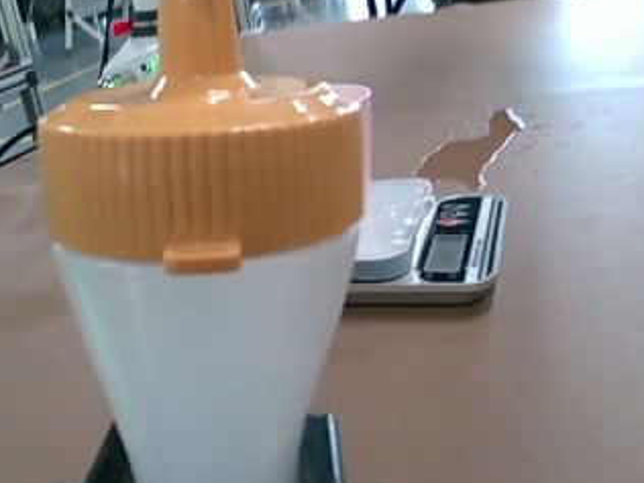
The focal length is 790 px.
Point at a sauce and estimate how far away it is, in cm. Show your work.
Location: (204, 290)
Edge pixels: (54, 250), (353, 250)
Apparent size = 353 - 54 = 299 px
Physical size ≈ 4.4 cm
Depth = focal length * physical size / apparent size = 790 * 4.4 / 299 = 11.6 cm
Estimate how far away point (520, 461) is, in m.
0.349
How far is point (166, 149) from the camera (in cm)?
10.3
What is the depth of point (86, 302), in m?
0.113
